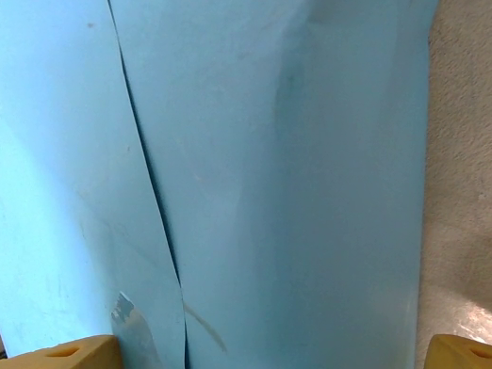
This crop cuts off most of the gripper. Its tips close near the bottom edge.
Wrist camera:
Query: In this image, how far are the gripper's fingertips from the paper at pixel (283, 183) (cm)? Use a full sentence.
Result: The distance separating the paper at pixel (283, 183) from the fingertips is 4.4 cm.
